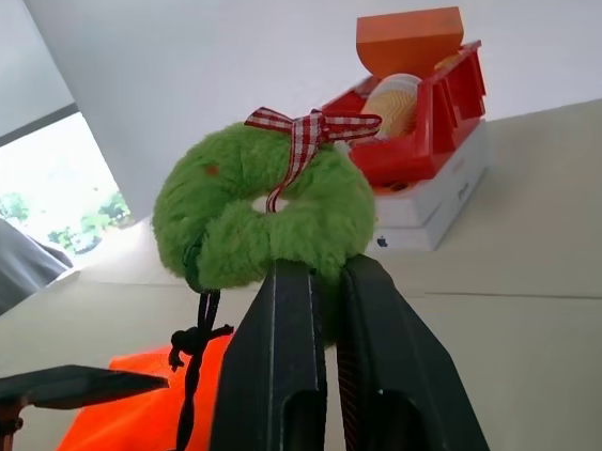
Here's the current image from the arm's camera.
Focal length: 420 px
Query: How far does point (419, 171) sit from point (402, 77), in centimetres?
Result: Approx. 12.8 cm.
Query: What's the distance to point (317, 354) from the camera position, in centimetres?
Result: Approx. 6.3 cm.
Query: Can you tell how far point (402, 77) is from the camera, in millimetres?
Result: Approx. 442 mm.
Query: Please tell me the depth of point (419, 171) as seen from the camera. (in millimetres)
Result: Approx. 370 mm.
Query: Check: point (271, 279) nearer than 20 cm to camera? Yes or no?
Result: Yes.
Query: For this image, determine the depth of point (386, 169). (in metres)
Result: Approx. 0.364 m.
